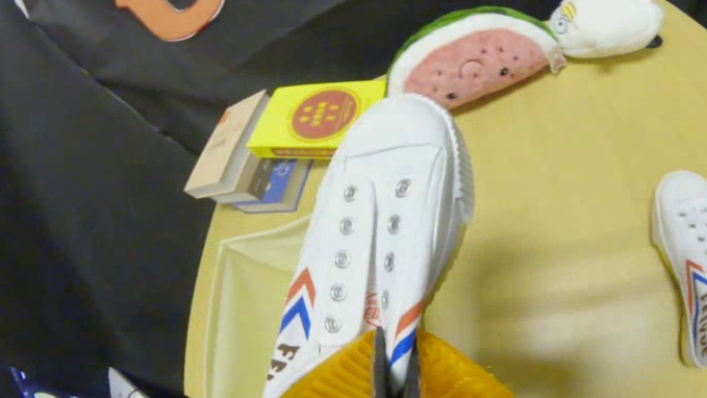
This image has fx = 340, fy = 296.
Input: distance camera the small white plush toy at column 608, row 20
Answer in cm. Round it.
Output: about 31 centimeters
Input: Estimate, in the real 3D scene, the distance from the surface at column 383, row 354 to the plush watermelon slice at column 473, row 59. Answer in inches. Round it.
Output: about 18 inches
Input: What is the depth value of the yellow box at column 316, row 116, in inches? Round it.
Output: about 24 inches
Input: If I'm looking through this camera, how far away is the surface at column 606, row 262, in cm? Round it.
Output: about 28 centimeters
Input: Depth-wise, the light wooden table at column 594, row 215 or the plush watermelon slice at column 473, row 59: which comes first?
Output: the light wooden table
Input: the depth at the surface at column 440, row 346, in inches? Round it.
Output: about 5 inches
